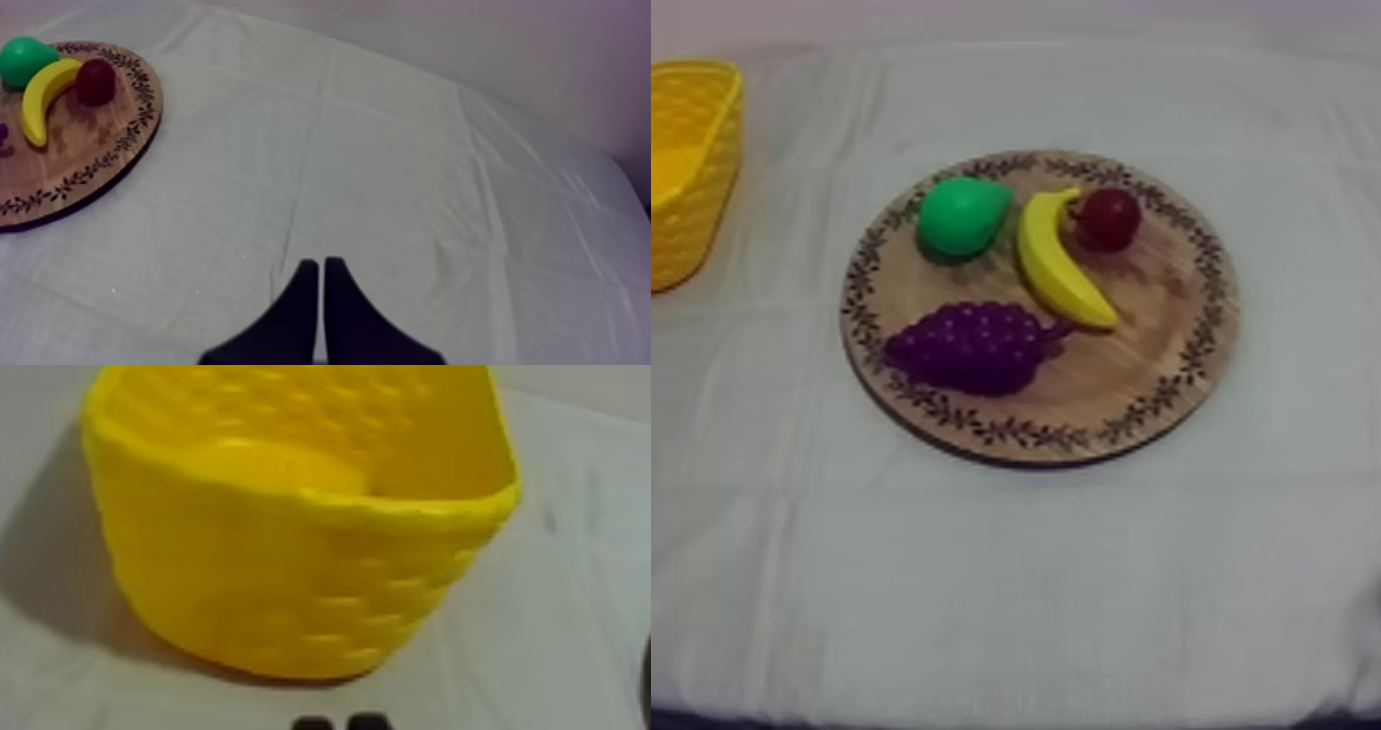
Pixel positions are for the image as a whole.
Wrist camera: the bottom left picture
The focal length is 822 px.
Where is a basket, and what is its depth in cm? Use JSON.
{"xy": [284, 574], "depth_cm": 32.8}
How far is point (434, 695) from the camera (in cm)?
39.9
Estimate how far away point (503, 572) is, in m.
0.488
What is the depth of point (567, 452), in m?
0.630
